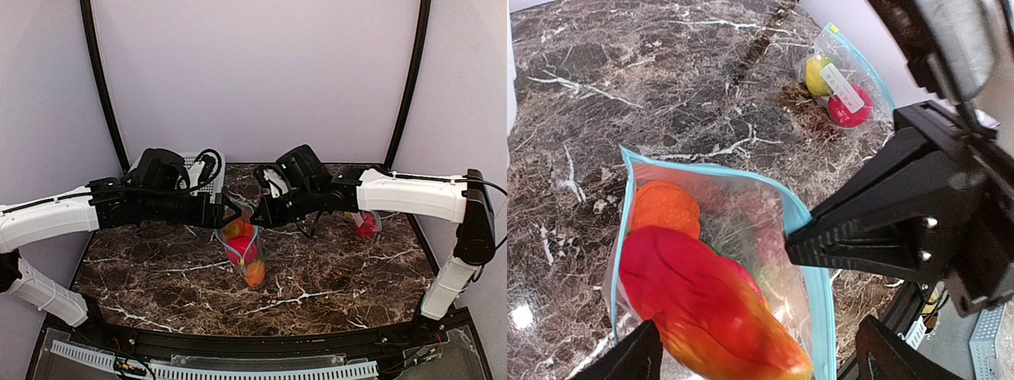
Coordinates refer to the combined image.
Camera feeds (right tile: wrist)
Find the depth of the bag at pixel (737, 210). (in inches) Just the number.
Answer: 12.5
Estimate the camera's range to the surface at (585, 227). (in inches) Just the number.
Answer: 9.2
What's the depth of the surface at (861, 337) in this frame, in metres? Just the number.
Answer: 0.088
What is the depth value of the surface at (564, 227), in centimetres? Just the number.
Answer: 22.2
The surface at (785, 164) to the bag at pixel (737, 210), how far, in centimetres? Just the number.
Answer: 10.4
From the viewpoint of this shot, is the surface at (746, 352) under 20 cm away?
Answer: yep
